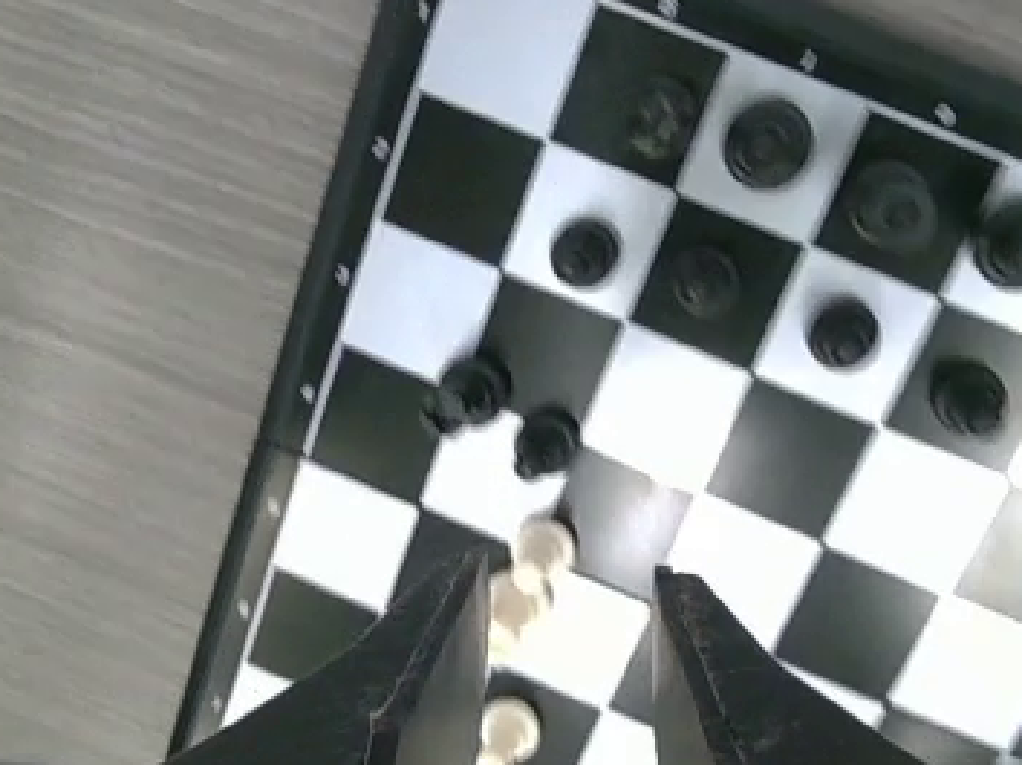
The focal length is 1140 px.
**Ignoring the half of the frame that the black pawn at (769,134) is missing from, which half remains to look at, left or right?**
Right.

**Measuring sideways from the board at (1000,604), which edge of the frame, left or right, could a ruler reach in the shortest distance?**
Right.

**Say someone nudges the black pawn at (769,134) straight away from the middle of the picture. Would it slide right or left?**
Right.

